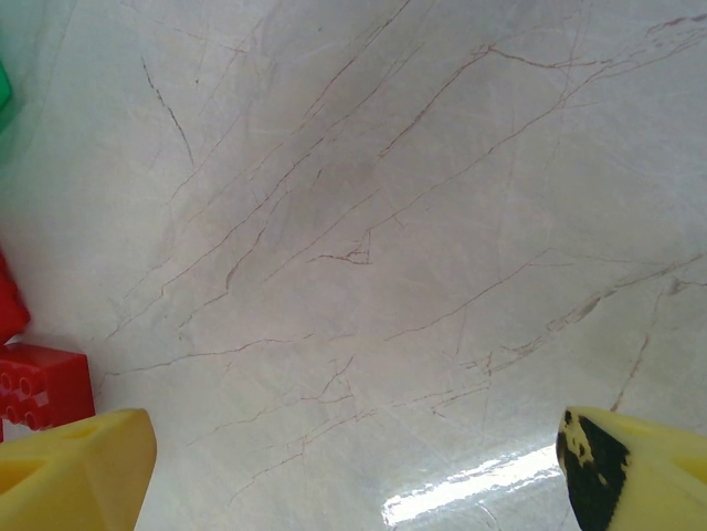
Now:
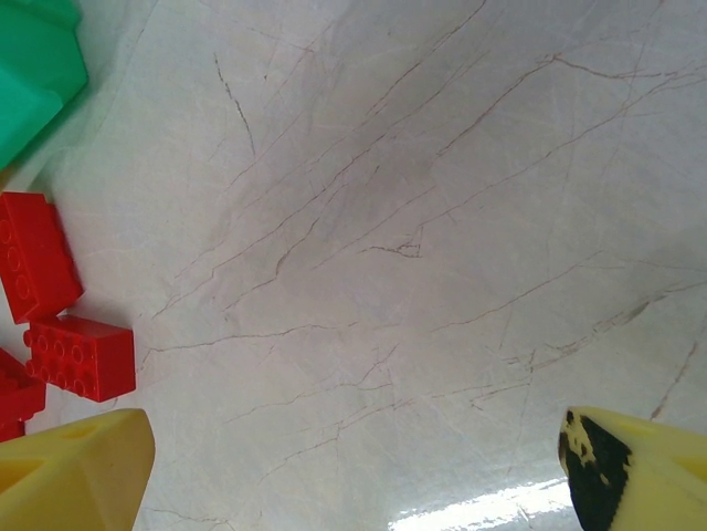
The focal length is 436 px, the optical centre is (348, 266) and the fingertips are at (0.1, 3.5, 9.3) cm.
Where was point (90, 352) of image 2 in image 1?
[40, 382]
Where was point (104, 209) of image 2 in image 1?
[43, 230]
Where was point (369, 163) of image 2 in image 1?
[311, 168]
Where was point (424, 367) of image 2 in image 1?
[383, 377]
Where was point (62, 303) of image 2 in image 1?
[8, 331]
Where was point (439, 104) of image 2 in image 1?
[376, 102]
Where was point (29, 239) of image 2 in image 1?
out of view
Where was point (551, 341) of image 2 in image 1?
[507, 342]
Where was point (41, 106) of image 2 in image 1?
out of view
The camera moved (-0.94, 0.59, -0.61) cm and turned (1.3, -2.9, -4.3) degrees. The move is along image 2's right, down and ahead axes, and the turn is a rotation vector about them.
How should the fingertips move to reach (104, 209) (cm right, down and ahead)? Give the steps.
In image 1: (43, 230)
Lens distortion: small
Corrected for the turn = (43, 230) rotated by (-1.3, 2.9, 4.3) degrees = (78, 220)
Disparity in x = 78 - 104 = -26 px
Pixels from centre = 78 - 348 = -270 px
Depth = (focal length * move right - pixels from centre * move ahead) / disparity = (436 * (-0.94) - (-270) * (-0.61)) / (-26) = (-409.84 - 164.7) / (-26) = -574.54 / (-26) = 22.1 cm
Right of the camera = (x - centre x) * depth / focal length = (104 - 348) * 22.1 / 436 = -12.4 cm
Down from the camera = (y - centre y) * depth / focal length = (209 - 266) * 22.1 / 436 = -2.9 cm
From the fingertips = (right, down, depth) - fingertips = (-12.4, -2.9, 22.1) - (0.1, 3.5, 9.3) = (-12.5, -6.4, 12.8) cm
Would closing now pinch that exact spot? no
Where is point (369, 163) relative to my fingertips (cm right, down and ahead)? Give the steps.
In image 1: (311, 168)
Lens distortion: small
Corrected for the turn = (311, 168) rotated by (-1.3, 2.9, 4.3) degrees = (340, 177)
Disparity in x = 340 - 369 = -29 px
Pixels from centre = 340 - 348 = -8 px
Depth = (focal length * move right - pixels from centre * move ahead) / disparity = (436 * (-0.94) - (-8) * (-0.61)) / (-29) = (-409.84 - 4.88) / (-29) = -414.72 / (-29) = 14.3 cm
Right of the camera = (x - centre x) * depth / focal length = (369 - 348) * 14.3 / 436 = 0.7 cm
Down from the camera = (y - centre y) * depth / focal length = (163 - 266) * 14.3 / 436 = -3.4 cm
From the fingertips = (right, down, depth) - fingertips = (0.7, -3.4, 14.3) - (0.1, 3.5, 9.3) = (0.6, -6.9, 5.0) cm
Would closing now pinch that exact spot? no
